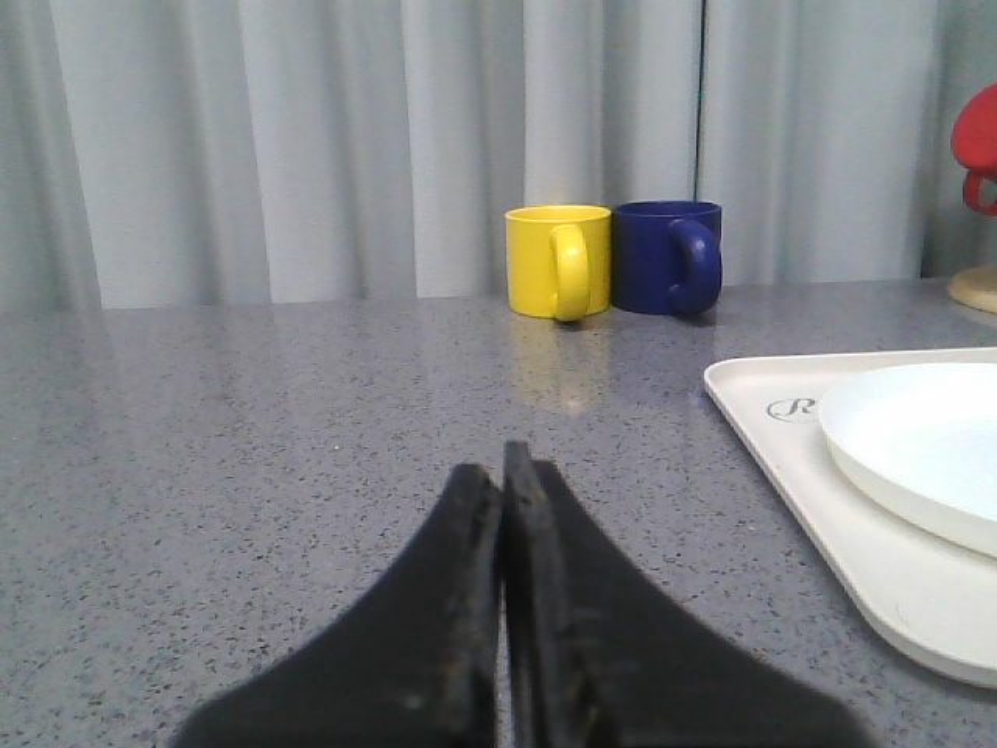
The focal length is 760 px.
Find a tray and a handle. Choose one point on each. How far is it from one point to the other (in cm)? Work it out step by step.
Tray: at (923, 588), depth ≈ 27.1 cm
Handle: at (566, 237), depth ≈ 59.1 cm
Difference in the image plane ≈ 19.3 cm
Depth difference = 59.1 − 27.1 = 32.0 cm
Total distance = √(difference in the image plane² + depth difference²) = √(19.3² + 32.0²) = 37.4 cm
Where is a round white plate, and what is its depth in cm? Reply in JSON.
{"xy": [908, 429], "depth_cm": 39.2}
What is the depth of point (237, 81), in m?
0.68
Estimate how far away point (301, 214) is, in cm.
69.5
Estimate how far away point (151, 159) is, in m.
0.68
